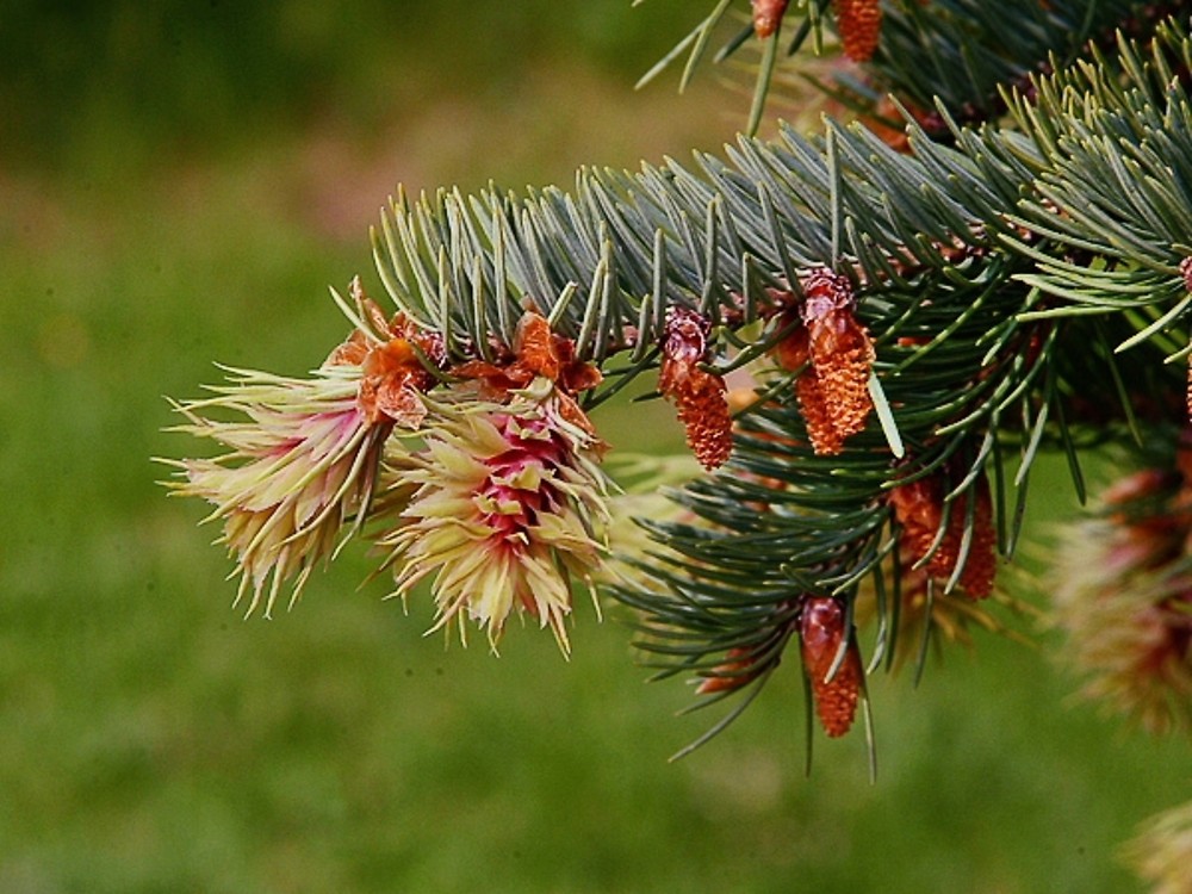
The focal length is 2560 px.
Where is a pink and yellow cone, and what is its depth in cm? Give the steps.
Location: (501, 510)
Opposite edges: (465, 641), (534, 379)
Apparent size = √((534 - 465)² + (641 - 379)²) = 271 px
Actual size ≈ 3.1 cm
Depth = focal length · actual size / apparent size = 2560 · 3.1 / 271 = 29.3 cm
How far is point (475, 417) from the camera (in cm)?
29.1
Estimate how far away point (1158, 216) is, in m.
0.298
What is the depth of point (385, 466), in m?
0.307
